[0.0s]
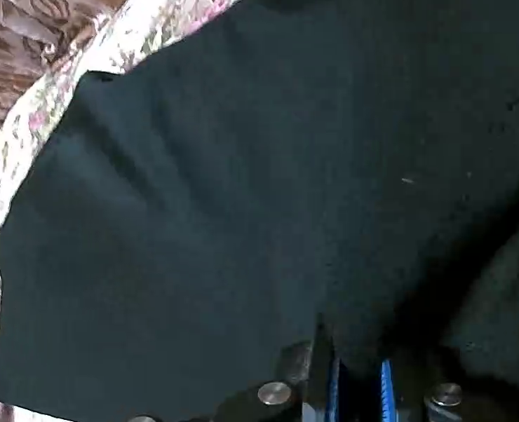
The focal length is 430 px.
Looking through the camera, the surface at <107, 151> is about 0.26m away.
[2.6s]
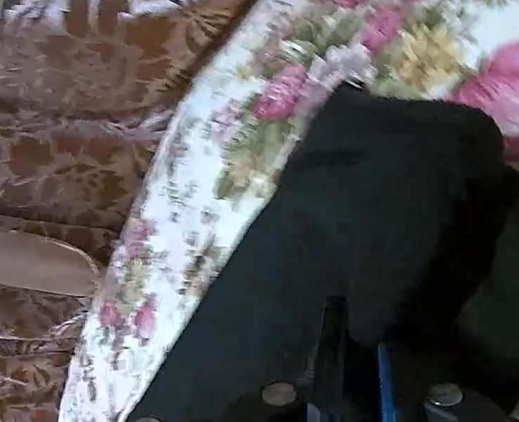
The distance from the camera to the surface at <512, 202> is 0.12m.
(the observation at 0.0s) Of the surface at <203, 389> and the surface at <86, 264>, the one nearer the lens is the surface at <203, 389>.
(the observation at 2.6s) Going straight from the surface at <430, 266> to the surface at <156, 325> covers 0.33m.
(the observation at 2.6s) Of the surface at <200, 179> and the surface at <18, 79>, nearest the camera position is the surface at <200, 179>.
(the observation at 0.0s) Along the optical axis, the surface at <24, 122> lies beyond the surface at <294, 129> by 0.52m.
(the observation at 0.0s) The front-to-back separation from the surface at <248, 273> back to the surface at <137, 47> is 0.25m.
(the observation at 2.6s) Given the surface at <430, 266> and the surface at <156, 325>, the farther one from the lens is the surface at <156, 325>.
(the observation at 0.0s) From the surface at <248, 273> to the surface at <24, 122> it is 0.71m.
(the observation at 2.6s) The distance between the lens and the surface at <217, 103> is 0.44m.
